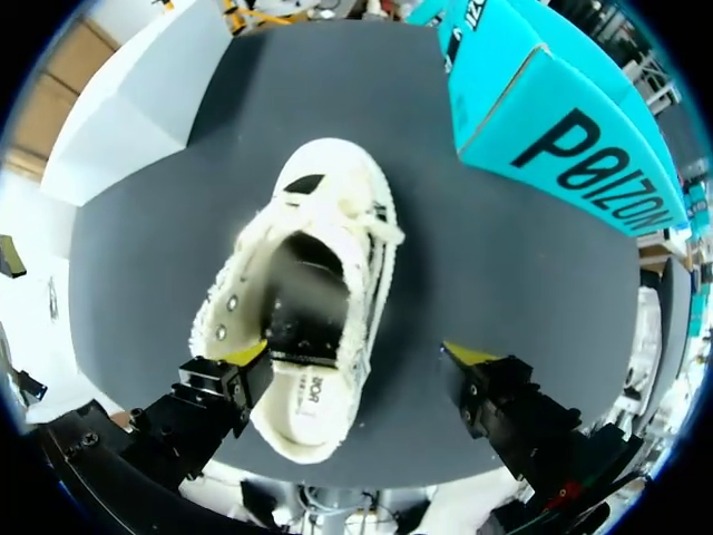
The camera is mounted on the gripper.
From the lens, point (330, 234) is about 11 centimetres away.
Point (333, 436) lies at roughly 13 centimetres from the camera.
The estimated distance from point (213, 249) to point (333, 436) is 19 centimetres.
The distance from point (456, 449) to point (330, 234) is 25 centimetres.
